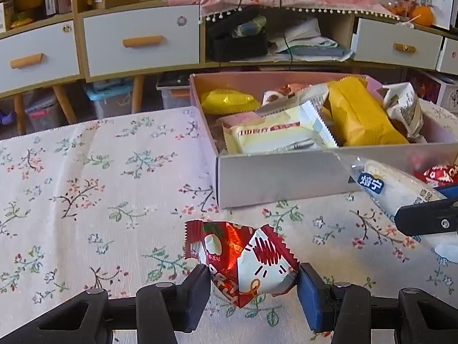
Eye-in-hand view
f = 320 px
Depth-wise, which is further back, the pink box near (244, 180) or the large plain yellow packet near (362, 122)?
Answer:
The large plain yellow packet
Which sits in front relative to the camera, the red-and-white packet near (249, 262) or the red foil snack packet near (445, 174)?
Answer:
The red-and-white packet
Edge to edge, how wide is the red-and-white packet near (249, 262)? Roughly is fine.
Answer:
~4 cm
